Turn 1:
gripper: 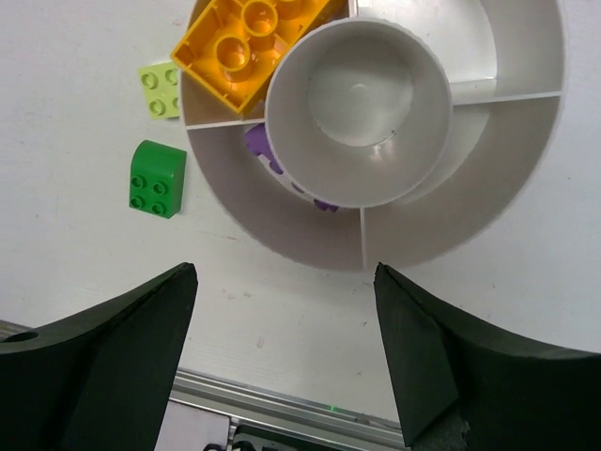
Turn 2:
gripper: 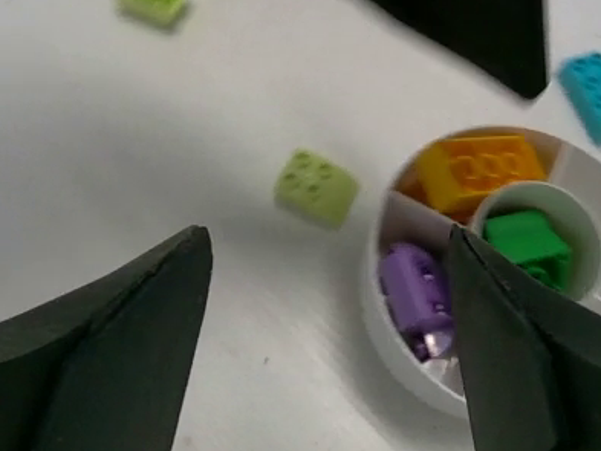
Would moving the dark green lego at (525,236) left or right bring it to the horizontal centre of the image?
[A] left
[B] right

A

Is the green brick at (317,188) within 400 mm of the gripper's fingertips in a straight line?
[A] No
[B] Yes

B

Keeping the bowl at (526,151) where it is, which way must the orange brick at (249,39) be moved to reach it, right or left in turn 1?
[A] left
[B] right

B

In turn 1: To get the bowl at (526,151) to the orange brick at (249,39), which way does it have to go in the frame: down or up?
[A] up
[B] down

A

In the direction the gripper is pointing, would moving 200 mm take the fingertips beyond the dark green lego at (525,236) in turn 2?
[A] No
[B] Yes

B

